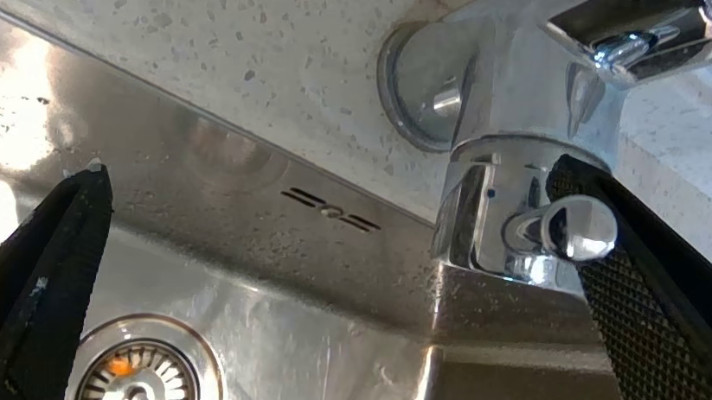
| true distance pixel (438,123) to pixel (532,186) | 3 inches |
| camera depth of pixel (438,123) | 9 inches |
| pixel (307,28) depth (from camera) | 8 inches |
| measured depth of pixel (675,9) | 6 inches |
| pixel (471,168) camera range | 6 inches |
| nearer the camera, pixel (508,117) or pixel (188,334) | pixel (508,117) |
